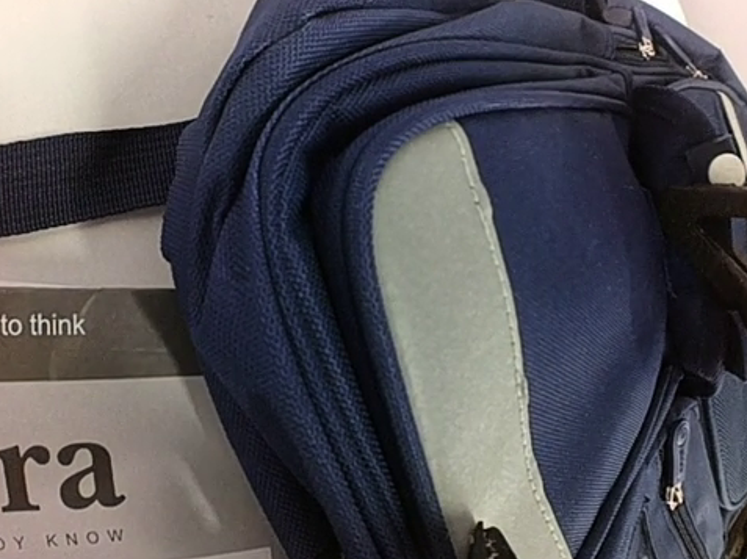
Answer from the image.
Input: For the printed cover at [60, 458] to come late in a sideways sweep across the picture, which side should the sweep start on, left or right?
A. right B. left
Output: A. right
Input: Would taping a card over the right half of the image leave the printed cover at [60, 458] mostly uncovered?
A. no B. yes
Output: B. yes
